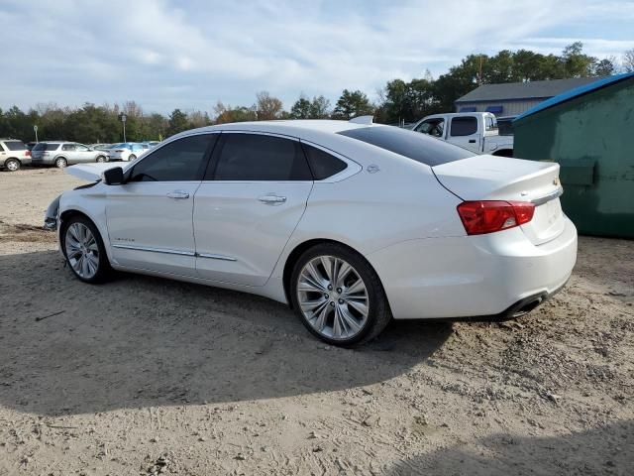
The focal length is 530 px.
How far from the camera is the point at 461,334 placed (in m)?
3.89

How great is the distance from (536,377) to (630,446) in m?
0.73

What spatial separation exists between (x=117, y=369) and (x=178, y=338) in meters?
0.57

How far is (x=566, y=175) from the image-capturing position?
7.11 metres

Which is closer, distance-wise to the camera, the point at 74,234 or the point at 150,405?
the point at 150,405

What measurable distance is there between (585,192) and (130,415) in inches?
248

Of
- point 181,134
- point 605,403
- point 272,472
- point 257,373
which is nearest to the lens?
point 272,472

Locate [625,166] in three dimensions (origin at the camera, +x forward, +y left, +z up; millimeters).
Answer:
(6609, -3851, 896)

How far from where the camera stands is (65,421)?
2936mm

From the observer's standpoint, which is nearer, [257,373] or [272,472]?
[272,472]

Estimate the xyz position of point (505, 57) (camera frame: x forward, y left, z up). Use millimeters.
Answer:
(65000, -23162, 22189)

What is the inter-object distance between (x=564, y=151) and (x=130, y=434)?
6.65m

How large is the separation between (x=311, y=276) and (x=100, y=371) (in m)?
1.55

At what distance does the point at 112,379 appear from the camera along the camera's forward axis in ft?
11.2

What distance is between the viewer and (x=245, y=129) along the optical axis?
4336 mm

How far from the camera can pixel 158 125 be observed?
3029 inches

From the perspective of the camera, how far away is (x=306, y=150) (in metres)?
3.89

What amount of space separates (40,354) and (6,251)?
3.95m

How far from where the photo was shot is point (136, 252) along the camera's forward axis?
16.0ft

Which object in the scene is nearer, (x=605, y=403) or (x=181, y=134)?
(x=605, y=403)

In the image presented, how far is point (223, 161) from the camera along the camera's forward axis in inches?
171

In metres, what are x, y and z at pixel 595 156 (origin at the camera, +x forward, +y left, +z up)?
(6.88, -3.62, 1.06)

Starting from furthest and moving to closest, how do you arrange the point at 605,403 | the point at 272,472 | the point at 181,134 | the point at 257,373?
the point at 181,134, the point at 257,373, the point at 605,403, the point at 272,472
